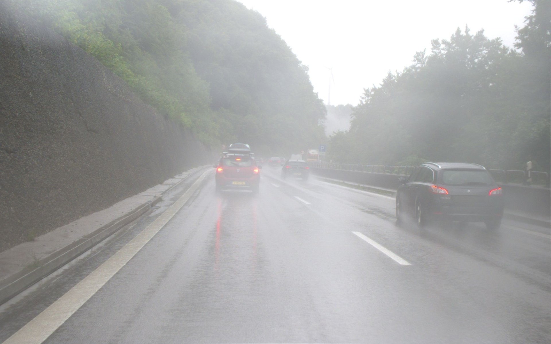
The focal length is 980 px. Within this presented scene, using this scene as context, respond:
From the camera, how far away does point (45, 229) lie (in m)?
15.4

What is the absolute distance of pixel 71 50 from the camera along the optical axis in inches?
940

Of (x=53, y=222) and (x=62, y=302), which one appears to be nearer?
(x=62, y=302)

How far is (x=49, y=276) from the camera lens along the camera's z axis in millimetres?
11566

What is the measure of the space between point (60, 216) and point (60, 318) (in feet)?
26.5

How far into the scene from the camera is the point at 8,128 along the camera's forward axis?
1491 centimetres

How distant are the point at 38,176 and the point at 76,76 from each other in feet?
24.6

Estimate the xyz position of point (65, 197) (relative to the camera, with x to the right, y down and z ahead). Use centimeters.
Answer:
(-375, 52, 1775)

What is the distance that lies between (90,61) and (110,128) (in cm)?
186

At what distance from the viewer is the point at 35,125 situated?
16.8 m

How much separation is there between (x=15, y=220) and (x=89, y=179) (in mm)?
7090

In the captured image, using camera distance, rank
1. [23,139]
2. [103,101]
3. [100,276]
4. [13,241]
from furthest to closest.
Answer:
[103,101] → [23,139] → [13,241] → [100,276]

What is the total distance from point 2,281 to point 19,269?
3.00ft

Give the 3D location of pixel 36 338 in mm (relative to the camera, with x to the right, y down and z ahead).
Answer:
(-1935, 1385, 8032)

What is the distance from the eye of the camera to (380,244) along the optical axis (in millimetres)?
16991

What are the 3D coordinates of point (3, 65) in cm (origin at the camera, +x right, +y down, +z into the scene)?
(-434, -164, 1578)

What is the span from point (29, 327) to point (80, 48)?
17605 millimetres

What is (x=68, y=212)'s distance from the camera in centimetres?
1745

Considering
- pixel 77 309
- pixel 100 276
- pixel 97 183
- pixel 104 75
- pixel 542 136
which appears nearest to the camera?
pixel 77 309

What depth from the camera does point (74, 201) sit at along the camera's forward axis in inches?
727

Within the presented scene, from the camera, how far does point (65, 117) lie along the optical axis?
20.0 metres

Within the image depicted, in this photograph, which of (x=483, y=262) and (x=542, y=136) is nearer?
(x=483, y=262)

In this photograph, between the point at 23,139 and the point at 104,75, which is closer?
the point at 23,139
